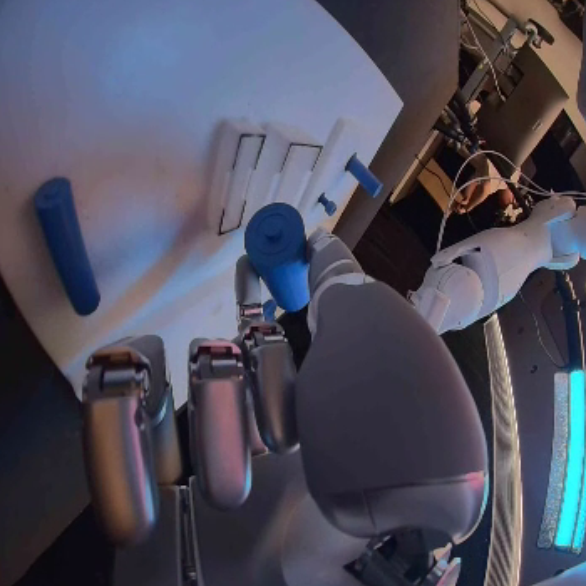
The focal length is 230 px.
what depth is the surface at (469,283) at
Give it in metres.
0.270 meters.
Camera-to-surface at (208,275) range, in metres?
0.177 meters.
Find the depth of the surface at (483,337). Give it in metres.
2.205 meters.
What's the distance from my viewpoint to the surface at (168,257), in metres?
0.128 meters.
